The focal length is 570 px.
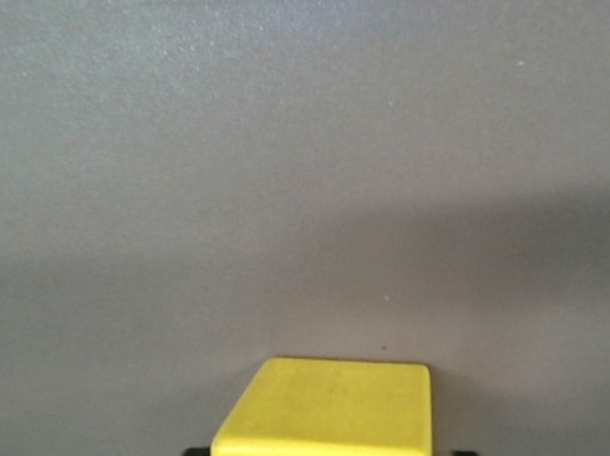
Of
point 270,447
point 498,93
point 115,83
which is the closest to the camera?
point 270,447

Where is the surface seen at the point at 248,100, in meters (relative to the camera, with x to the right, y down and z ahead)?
(-0.015, -0.034, 0.160)

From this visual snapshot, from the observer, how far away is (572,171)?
0.14 meters

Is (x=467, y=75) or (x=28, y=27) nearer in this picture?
(x=467, y=75)

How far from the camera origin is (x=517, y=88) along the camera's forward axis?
0.14 metres

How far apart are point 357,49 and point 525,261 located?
7.2cm

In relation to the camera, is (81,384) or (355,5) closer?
(355,5)

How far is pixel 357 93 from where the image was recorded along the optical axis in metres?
0.15

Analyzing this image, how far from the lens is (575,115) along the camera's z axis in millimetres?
142

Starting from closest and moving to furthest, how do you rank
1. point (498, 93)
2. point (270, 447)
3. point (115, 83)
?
1. point (270, 447)
2. point (498, 93)
3. point (115, 83)

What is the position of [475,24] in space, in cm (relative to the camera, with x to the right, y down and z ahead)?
(4.3, -5.2, 14.5)

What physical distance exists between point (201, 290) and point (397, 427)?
0.243 feet

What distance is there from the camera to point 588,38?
0.456ft

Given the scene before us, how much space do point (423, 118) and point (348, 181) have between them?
26 millimetres

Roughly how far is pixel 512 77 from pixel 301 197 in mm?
64

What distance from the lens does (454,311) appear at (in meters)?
0.16

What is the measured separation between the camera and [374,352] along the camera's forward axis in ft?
0.54

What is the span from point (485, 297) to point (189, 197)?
3.49 inches

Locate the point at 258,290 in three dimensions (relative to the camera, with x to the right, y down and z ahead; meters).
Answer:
(-0.013, 0.018, 0.169)

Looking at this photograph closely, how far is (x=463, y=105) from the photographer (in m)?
0.15

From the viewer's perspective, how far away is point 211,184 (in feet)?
0.55

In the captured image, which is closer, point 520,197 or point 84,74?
point 520,197

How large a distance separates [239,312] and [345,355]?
3.4cm
